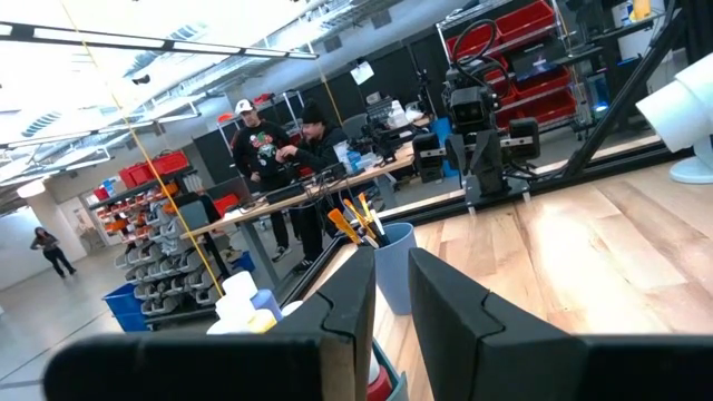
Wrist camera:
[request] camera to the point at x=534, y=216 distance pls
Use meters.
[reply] 0.62
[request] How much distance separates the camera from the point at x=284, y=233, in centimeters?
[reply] 352
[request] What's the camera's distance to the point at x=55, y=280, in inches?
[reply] 196
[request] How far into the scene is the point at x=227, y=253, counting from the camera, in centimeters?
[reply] 350
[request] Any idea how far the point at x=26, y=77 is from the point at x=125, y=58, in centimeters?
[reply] 96
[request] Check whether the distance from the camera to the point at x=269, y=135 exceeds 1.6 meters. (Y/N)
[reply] Y
